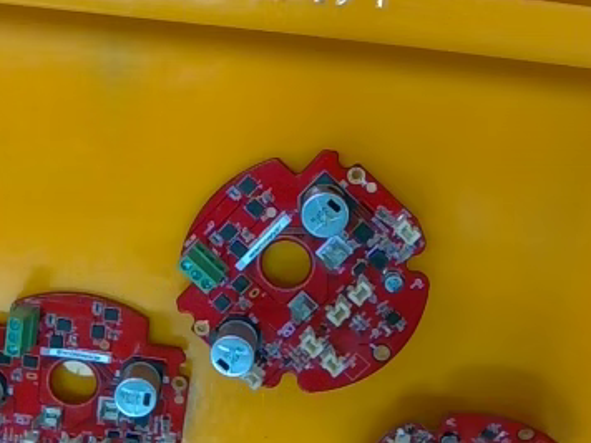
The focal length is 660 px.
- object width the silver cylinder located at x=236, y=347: 0.6 inches
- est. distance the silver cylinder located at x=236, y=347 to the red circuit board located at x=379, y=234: 2.6 inches
